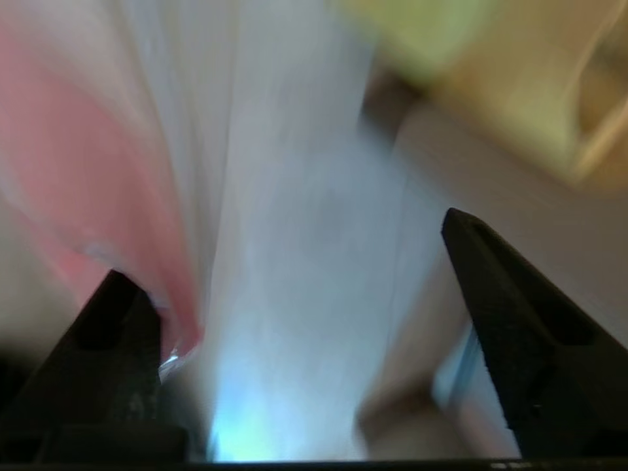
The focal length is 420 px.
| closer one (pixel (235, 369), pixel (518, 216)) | pixel (518, 216) |
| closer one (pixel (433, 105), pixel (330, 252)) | pixel (433, 105) |
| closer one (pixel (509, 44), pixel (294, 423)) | pixel (509, 44) |
